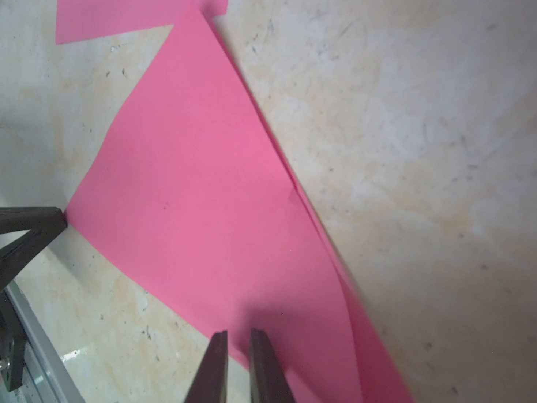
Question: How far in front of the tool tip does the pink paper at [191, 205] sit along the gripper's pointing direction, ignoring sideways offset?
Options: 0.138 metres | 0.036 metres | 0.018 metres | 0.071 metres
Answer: 0.036 metres

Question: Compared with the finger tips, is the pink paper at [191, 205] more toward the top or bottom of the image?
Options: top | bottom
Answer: top

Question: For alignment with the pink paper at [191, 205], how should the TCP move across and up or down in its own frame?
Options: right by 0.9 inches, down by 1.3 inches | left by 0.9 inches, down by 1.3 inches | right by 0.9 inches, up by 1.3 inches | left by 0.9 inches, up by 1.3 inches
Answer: left by 0.9 inches, up by 1.3 inches

